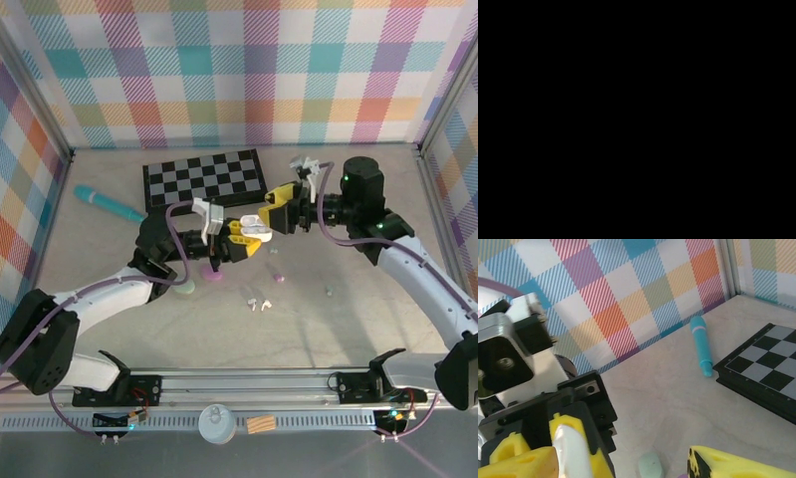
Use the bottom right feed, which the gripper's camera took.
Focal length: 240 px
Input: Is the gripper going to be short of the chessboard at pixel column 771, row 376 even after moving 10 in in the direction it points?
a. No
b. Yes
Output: b.
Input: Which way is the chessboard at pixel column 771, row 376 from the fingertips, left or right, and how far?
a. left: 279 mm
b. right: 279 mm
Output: b.
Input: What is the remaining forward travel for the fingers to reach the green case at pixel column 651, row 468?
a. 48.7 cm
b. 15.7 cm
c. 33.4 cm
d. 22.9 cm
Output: d.
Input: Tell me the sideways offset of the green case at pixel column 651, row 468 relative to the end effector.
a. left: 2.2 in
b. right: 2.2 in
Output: b.
